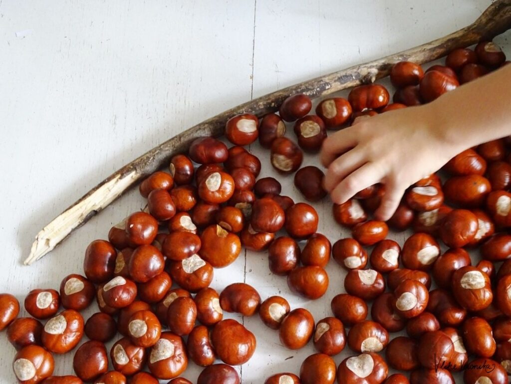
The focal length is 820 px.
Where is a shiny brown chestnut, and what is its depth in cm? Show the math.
Pixel: (240, 299)
Edges: (219, 295), (260, 303)
Apparent size = √((260 − 219)² + (303 − 295)²) = 42 px
Physical size ≈ 2.9 cm
Depth = focal length × physical size ÷ apparent size = 820 × 2.9 ÷ 42 = 56.6 cm
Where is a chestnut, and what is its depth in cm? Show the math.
Pixel: (167, 357)
Edges: (162, 378), (173, 334)
Apparent size = √((173 − 162)² + (378 − 334)²) = 45 px
Physical size ≈ 3.1 cm
Depth = focal length × physical size ÷ apparent size = 820 × 3.1 ÷ 45 = 56.5 cm
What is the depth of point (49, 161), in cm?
65.2
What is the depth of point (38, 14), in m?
0.72
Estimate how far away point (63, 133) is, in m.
0.66
